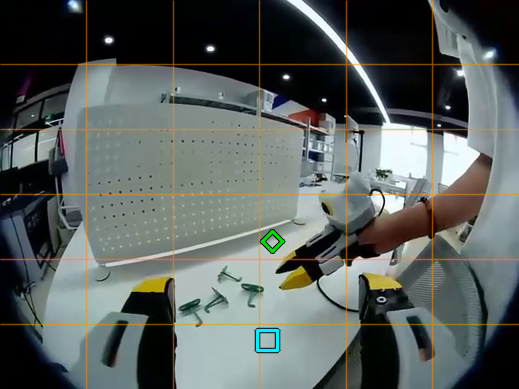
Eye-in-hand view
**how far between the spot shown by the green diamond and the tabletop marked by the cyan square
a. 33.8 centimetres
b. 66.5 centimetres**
a

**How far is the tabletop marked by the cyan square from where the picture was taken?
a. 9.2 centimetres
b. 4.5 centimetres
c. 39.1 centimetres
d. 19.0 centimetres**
d

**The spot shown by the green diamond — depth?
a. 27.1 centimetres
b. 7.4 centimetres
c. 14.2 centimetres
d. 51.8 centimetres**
d

